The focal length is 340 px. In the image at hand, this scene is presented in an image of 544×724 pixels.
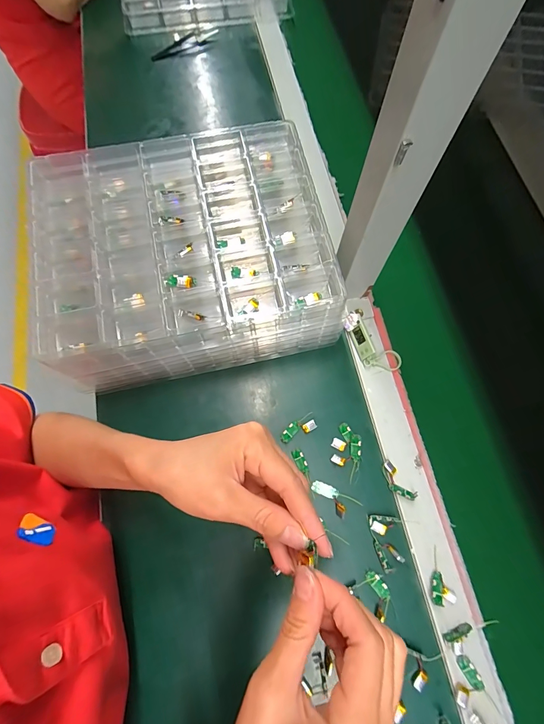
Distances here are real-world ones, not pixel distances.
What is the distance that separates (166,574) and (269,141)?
0.48 meters

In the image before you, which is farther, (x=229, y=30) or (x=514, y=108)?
(x=229, y=30)

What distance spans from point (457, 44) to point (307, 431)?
12.51 inches

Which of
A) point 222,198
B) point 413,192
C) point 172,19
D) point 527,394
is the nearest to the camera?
point 413,192

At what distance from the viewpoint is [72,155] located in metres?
0.39

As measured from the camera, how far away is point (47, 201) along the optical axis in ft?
1.25

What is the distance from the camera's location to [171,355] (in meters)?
0.34

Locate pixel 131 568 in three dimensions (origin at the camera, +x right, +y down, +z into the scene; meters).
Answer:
(-0.135, 0.201, 0.328)

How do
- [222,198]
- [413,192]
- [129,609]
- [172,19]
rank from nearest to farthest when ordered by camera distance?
[413,192], [129,609], [222,198], [172,19]

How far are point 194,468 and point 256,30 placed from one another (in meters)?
0.76

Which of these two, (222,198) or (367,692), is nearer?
(367,692)

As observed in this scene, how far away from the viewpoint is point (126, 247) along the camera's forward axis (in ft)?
1.20

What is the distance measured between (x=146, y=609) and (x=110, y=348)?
0.816 feet

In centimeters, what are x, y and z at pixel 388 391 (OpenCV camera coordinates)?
(13.8, 3.6, 39.5)

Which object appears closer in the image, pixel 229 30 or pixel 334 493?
pixel 334 493

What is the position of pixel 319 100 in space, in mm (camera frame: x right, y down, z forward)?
(88, -474, 630)

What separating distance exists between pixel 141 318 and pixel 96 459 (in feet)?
0.49

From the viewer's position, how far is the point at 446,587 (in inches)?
12.64

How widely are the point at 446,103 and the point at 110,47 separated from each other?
0.74 meters

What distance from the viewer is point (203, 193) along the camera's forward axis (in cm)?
36.4

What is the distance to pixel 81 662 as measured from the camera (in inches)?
8.91

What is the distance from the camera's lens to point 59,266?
0.36 metres

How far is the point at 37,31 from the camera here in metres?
0.69
